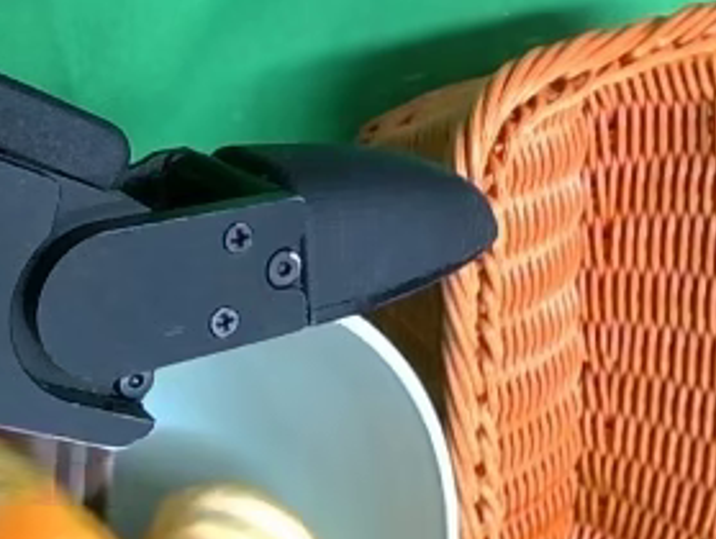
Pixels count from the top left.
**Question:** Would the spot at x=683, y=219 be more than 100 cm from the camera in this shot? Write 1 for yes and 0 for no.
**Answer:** 0

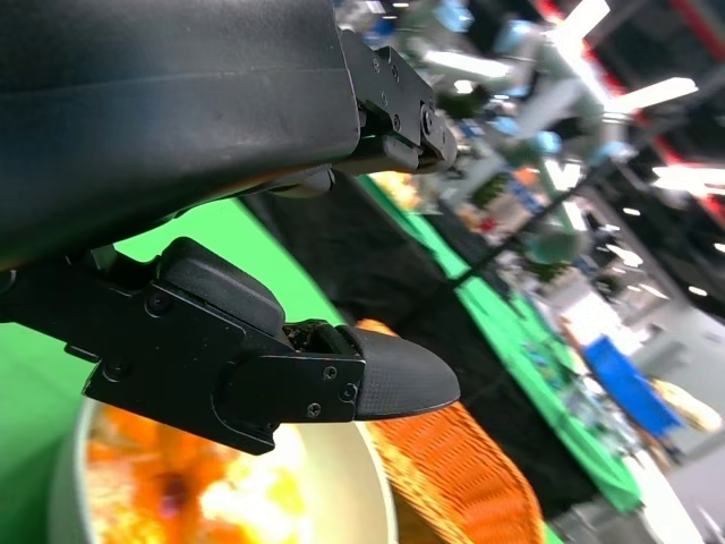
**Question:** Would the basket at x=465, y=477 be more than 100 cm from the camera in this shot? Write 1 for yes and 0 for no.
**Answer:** 0

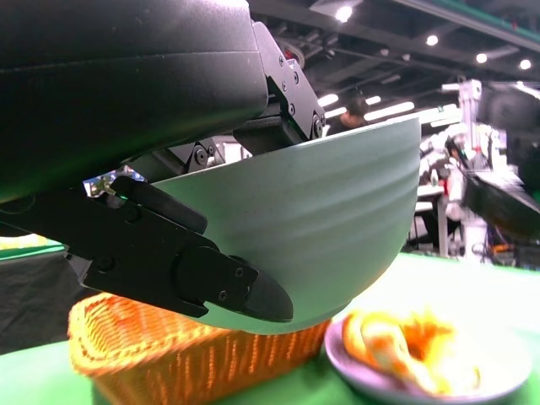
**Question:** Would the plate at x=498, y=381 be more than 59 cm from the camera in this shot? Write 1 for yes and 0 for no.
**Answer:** 0

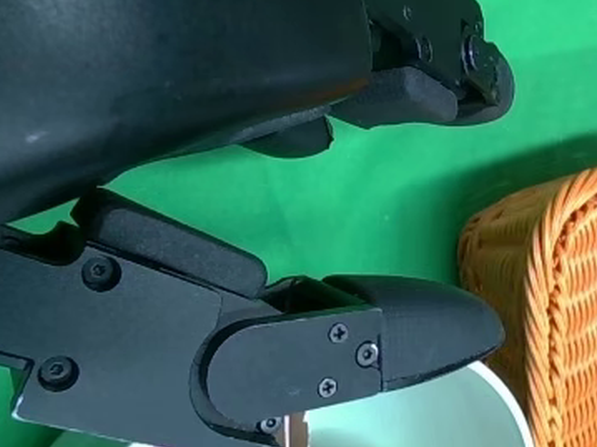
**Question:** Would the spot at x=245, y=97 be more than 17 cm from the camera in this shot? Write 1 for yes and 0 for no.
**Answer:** 0

